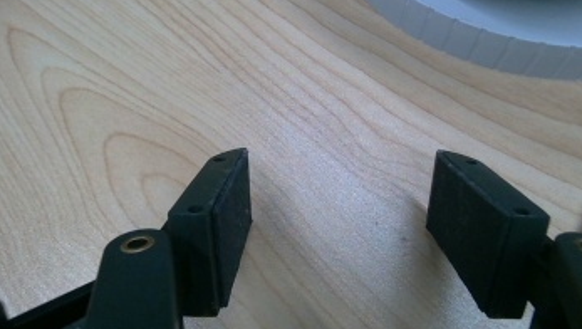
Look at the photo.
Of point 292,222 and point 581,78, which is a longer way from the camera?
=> point 581,78
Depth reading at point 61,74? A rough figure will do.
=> 140 millimetres
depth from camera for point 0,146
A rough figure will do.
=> 125 millimetres
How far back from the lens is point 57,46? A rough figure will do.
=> 148 millimetres
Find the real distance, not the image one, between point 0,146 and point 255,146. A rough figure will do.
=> 85 millimetres
